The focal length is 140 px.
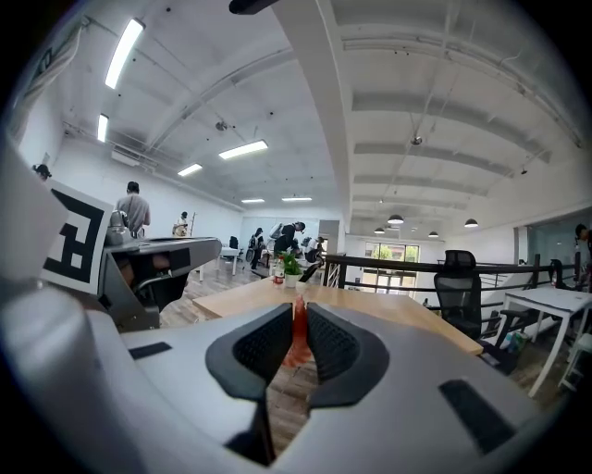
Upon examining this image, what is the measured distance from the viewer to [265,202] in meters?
6.662

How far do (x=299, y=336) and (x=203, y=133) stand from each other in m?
4.601

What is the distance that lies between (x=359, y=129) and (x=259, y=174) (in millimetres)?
3852

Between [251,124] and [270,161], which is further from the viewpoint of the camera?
[270,161]

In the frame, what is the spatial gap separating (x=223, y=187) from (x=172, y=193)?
7.246ft

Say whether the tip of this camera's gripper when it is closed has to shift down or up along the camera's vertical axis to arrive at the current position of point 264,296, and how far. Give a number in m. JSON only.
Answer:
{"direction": "down", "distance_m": 0.305}

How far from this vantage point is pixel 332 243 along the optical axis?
6.212m

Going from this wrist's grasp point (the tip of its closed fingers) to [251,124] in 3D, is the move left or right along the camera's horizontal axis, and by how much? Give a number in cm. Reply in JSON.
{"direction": "left", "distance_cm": 111.4}

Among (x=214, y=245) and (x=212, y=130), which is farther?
(x=212, y=130)

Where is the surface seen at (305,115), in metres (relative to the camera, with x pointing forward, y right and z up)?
(2.392, 0.133, 2.513)

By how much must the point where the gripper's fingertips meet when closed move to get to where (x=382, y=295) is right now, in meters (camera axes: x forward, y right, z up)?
(0.864, 0.670, -0.427)

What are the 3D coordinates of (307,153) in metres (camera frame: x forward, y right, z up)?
(3.697, 0.238, 2.379)

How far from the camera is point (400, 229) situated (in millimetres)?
5772

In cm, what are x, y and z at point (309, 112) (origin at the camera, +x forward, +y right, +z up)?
(230.8, 20.5, 251.0)

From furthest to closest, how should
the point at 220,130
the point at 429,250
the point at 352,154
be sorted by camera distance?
the point at 429,250
the point at 352,154
the point at 220,130

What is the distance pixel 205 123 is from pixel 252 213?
453.9 cm

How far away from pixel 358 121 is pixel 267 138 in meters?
2.229

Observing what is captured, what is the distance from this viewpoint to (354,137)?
2899mm

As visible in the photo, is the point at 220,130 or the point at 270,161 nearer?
the point at 220,130

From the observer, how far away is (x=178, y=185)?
414.3 centimetres

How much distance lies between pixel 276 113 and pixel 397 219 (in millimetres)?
4596

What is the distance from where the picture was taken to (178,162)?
3888 mm

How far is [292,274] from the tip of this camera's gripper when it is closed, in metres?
0.933

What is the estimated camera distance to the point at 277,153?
148.45 inches

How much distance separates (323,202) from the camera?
20.426ft

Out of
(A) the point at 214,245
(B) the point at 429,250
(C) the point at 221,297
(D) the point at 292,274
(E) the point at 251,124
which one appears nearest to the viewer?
(A) the point at 214,245

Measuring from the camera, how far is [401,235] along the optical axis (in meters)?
5.744
